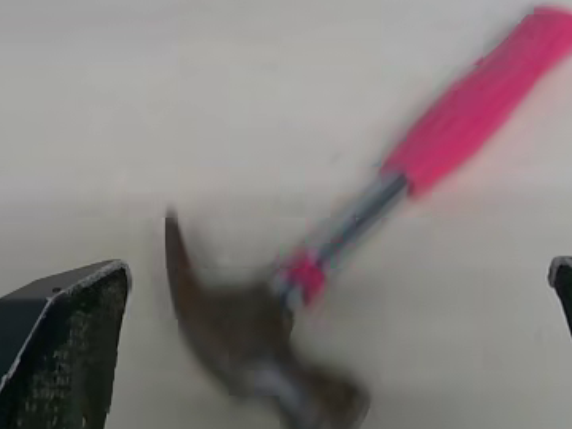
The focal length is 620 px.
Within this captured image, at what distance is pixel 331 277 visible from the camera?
177 millimetres

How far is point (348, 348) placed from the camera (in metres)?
0.165

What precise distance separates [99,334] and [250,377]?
0.213 feet

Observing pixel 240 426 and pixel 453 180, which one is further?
pixel 453 180

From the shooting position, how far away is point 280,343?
5.94 inches

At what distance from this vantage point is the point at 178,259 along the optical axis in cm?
17.4

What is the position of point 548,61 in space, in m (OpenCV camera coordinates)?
(0.084, -0.049, 0.203)

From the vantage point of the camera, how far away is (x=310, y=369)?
0.148 meters

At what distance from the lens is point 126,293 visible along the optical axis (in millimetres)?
102

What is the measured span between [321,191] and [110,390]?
4.50 inches

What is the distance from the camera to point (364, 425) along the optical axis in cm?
14.8

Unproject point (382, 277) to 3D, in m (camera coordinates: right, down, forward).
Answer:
(0.027, 0.018, 0.180)

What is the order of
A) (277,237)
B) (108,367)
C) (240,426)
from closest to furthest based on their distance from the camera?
(108,367) → (240,426) → (277,237)

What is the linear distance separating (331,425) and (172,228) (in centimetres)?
7.7

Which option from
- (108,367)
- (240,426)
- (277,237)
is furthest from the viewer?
(277,237)

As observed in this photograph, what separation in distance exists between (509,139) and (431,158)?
31 millimetres

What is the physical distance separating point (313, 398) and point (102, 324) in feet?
0.224

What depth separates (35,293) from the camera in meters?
0.075

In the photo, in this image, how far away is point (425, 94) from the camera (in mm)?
209

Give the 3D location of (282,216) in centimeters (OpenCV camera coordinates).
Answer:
(-0.2, 0.1, 19.0)
